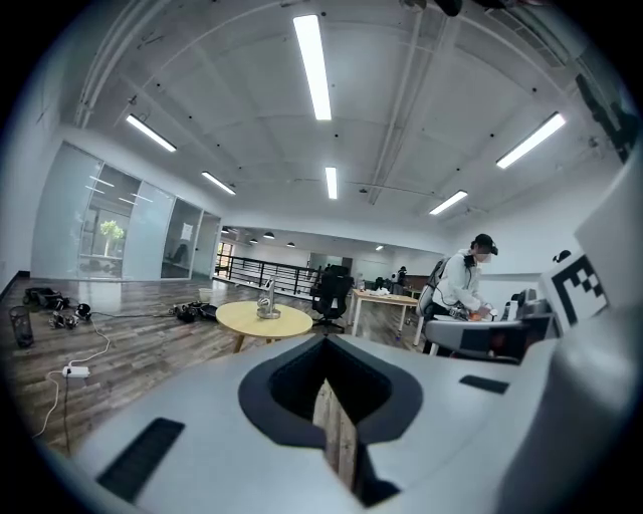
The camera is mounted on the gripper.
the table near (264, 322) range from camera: 0.80 m
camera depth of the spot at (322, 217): 4.73 m
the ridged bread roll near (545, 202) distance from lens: ridged bread roll not found
